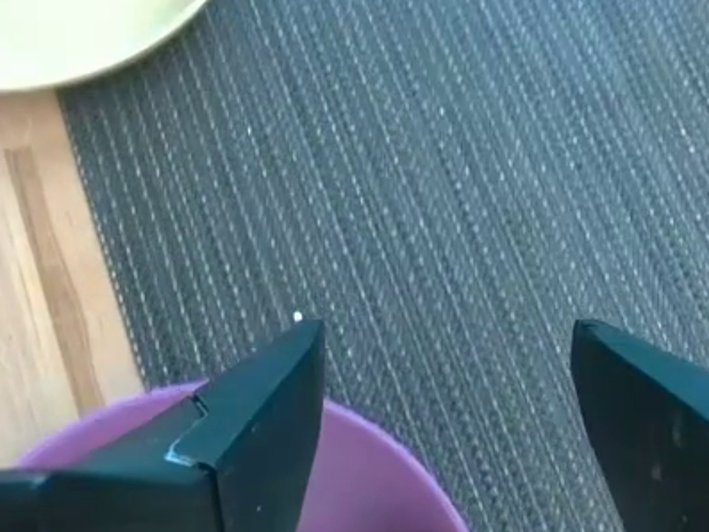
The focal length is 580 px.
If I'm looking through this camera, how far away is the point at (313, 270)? 25.2cm.
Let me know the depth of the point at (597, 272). 25.9cm.
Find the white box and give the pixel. I'd need a view that shows the white box, and this one doesn't.
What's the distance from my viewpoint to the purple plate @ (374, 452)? 21.5cm.
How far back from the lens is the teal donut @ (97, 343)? I can't see the teal donut here.
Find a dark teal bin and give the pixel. This photo doesn't show any dark teal bin.
